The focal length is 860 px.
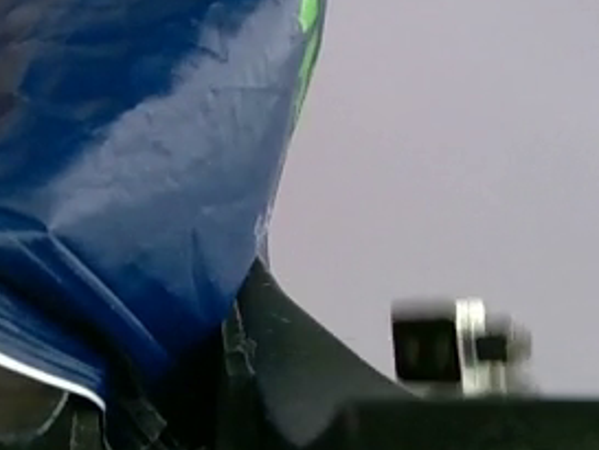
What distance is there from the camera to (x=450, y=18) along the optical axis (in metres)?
0.845

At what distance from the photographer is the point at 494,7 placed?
83.6 cm

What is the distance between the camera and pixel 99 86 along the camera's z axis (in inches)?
3.45

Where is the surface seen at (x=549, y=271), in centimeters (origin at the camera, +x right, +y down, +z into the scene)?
(21.9, 3.9, 80.1)

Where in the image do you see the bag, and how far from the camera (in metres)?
(141,20), 0.092 metres

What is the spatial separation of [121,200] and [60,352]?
0.054ft

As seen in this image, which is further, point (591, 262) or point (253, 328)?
point (591, 262)

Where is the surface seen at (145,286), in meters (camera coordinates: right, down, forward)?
(-0.016, 0.006, 0.090)

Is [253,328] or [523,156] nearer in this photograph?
[253,328]

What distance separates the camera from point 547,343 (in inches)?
31.31

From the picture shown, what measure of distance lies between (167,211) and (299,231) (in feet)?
2.528

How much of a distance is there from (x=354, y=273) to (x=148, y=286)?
2.483ft

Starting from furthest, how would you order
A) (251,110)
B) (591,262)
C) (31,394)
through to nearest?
1. (591,262)
2. (251,110)
3. (31,394)

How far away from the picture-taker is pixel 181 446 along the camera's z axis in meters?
0.108

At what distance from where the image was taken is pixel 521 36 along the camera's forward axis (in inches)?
32.56

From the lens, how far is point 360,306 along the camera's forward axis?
83.8 cm

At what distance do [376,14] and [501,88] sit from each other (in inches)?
5.67

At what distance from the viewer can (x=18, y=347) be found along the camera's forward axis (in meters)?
0.085
